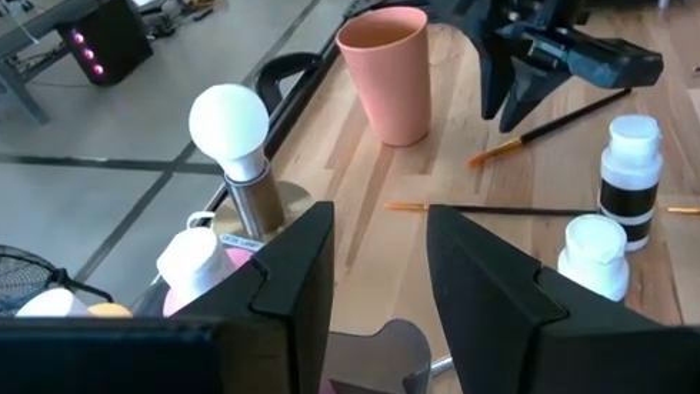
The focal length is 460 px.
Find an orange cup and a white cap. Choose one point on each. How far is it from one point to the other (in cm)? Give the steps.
Orange cup: pixel (393, 62), depth: about 40.8 cm
White cap: pixel (635, 133), depth: about 27.3 cm
Difference across the image: about 14.6 cm
Depth difference = 40.8 - 27.3 = 13.5 cm
Distance = sqrt(difference across the image^2 + depth difference^2) = sqrt(14.6^2 + 13.5^2) = 19.9 cm
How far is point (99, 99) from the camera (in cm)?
311.1
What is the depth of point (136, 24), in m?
3.376
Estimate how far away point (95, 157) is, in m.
2.468
